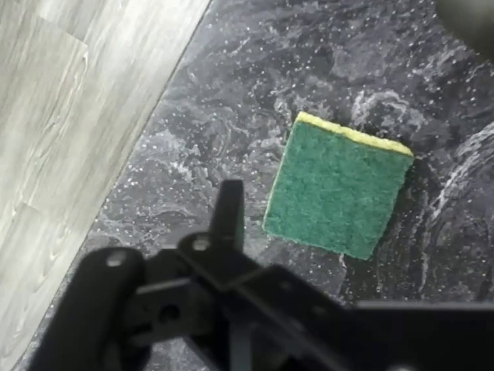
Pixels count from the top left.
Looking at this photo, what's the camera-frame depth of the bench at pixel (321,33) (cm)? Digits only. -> 26.4
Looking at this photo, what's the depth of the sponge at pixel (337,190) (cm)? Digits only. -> 28.4
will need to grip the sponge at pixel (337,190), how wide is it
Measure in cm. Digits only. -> 7.2
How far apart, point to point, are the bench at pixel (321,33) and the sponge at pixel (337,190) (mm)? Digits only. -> 91
